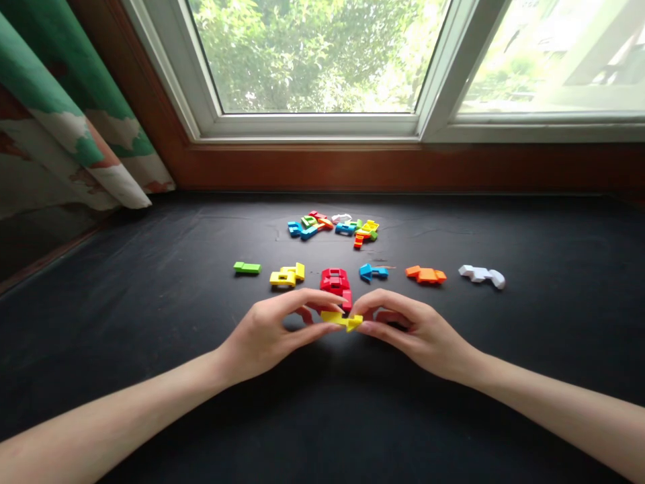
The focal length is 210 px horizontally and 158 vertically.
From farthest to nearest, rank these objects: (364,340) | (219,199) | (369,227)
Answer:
(219,199)
(369,227)
(364,340)

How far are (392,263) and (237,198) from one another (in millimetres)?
435

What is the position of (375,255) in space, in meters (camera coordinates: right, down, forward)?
(0.091, 0.031, 0.368)

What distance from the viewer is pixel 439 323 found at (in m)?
0.196

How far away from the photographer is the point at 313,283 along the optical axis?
316 mm

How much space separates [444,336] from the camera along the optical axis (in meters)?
0.192

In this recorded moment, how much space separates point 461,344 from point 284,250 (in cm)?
28.0

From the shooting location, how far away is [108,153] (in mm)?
347

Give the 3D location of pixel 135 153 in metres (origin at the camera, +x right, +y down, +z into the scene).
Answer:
(-0.393, -0.247, 0.421)

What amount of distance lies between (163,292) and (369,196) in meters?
0.513

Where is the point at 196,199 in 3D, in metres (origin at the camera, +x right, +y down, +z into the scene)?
(-0.333, -0.151, 0.542)

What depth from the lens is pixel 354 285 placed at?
0.319 meters

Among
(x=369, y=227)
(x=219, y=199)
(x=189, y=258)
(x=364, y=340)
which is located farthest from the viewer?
(x=219, y=199)

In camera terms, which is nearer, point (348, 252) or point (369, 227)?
point (348, 252)

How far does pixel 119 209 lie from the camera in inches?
17.99

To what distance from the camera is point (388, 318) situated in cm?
25.2

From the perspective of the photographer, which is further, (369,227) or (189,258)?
(369,227)

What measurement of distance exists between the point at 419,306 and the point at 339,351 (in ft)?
0.358

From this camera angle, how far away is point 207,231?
1.333 feet

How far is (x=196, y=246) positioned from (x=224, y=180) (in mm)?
286

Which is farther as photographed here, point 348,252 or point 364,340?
point 348,252

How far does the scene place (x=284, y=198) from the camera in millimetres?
552

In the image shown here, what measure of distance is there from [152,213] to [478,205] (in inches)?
30.36
